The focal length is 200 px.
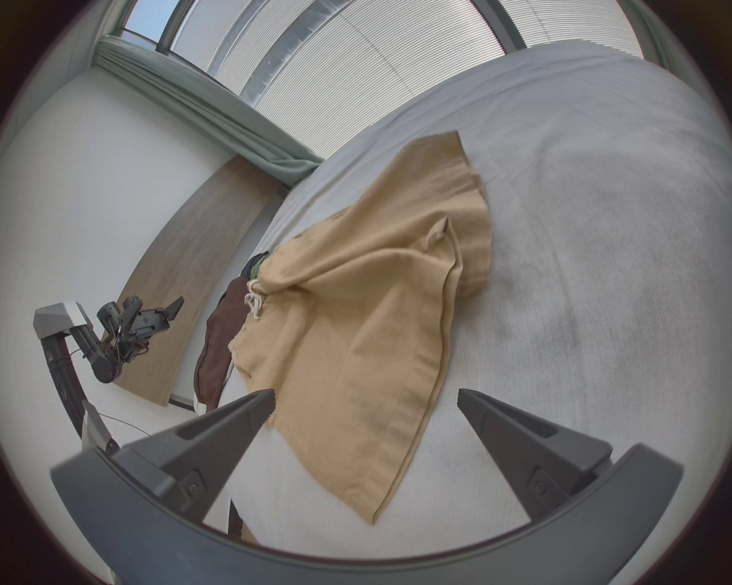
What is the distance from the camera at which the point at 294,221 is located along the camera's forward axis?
598 mm

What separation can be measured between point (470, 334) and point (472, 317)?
1.2 centimetres

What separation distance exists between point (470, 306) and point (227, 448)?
14.9 centimetres

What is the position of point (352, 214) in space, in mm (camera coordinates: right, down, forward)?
(-15, -97, 233)

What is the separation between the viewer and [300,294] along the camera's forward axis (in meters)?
0.272

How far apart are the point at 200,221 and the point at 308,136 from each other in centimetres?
81.6

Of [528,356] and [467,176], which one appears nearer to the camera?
[528,356]

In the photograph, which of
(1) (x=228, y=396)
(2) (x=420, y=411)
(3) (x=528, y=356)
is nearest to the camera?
(3) (x=528, y=356)

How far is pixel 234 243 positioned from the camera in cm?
95.8

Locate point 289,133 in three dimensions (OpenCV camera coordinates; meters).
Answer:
(-0.466, -0.997, 0.975)

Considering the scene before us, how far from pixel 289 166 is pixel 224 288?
0.822 metres

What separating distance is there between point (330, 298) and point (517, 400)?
0.190 meters

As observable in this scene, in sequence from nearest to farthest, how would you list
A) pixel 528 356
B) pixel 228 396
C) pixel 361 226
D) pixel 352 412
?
pixel 528 356 → pixel 352 412 → pixel 361 226 → pixel 228 396

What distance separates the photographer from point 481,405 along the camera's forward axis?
6.9 centimetres

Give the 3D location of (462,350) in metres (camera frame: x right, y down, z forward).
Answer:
(0.062, 0.036, 0.115)

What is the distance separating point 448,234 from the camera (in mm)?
126

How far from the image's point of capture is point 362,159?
491 millimetres

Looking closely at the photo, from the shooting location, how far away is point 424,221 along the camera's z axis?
147mm

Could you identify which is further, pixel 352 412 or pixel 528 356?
pixel 352 412

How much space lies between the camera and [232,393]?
0.338 m

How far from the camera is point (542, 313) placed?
90mm

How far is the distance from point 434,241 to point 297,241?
0.356 metres

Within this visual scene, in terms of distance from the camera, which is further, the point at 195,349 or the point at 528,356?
the point at 195,349
